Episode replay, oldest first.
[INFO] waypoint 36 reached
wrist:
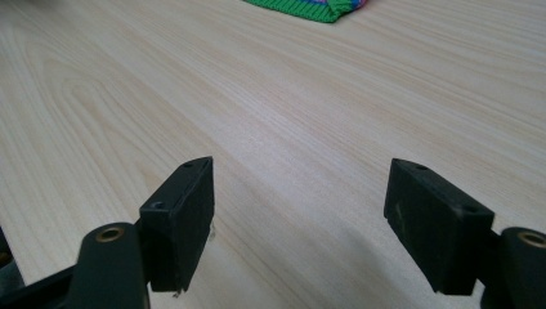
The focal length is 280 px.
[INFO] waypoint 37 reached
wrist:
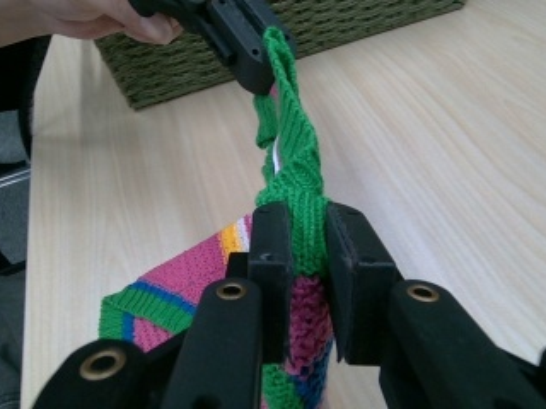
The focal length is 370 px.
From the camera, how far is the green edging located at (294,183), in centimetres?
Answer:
It's roughly 11.2 cm from the lens.
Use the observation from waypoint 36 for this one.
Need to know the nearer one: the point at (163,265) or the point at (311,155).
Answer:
Looks like the point at (163,265).
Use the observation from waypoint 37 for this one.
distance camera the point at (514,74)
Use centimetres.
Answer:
Maybe 34.0 cm.
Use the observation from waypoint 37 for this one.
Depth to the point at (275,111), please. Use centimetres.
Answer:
The point at (275,111) sits about 16.8 cm away.
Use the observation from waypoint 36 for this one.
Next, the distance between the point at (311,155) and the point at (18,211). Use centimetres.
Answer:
About 15.6 cm, straight-line.
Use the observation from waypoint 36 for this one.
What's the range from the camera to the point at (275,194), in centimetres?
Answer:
13.7 cm from the camera.
